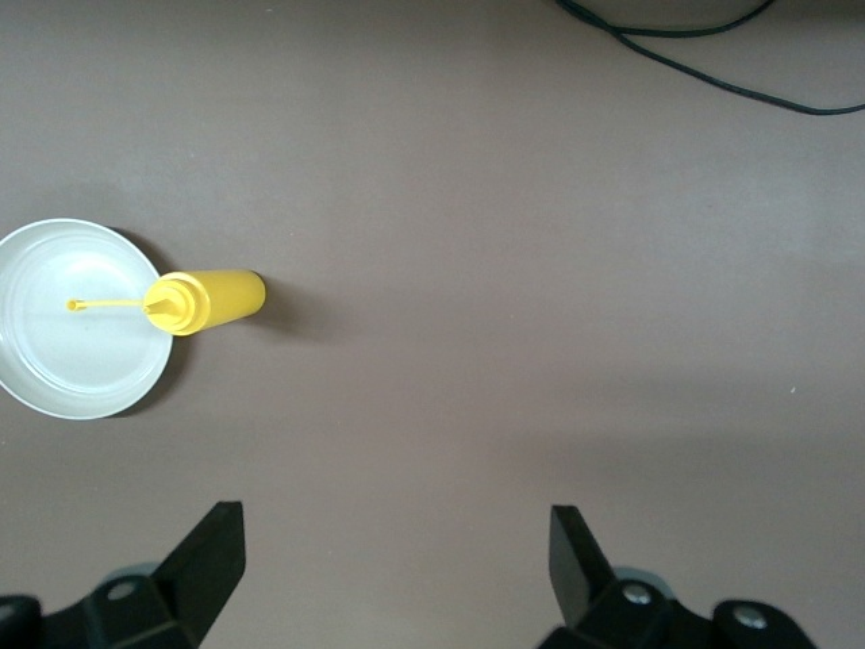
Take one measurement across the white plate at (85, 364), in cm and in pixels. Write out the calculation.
True size ~ 19.5 cm
Edges: (85, 222), (85, 418)
Apparent size = 418 - 222 = 196 px
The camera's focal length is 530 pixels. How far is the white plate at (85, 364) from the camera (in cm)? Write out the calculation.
Distance from the camera = focal length * true size / apparent size = 530 * 19.5 / 196 = 52.7 cm
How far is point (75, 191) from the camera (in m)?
0.520
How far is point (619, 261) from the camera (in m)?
0.521
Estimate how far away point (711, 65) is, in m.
0.499
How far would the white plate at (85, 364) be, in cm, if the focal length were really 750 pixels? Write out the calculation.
Distance from the camera = focal length * true size / apparent size = 750 * 19.5 / 196 = 74.6 cm
